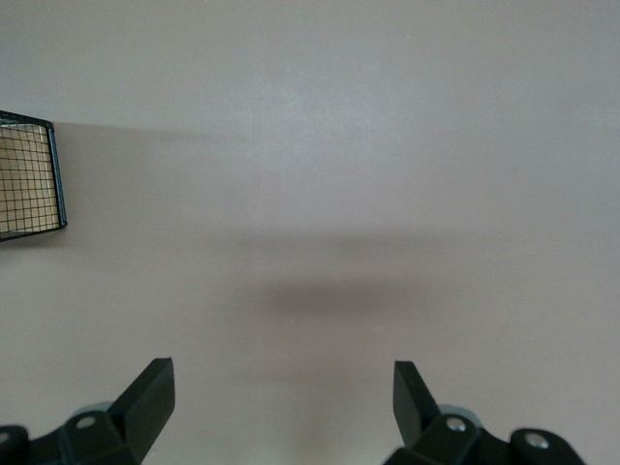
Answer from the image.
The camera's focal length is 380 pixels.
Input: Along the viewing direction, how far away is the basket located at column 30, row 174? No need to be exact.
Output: ~0.50 m.
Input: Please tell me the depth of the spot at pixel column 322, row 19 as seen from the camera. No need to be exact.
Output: ~0.52 m.
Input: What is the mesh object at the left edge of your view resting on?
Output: It is resting on a plain, pale, smooth surface.
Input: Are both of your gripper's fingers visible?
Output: Yes, both are visible.
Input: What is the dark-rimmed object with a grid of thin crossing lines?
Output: It looks like a wire mesh basket.
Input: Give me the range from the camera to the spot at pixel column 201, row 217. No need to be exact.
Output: ~0.57 m.
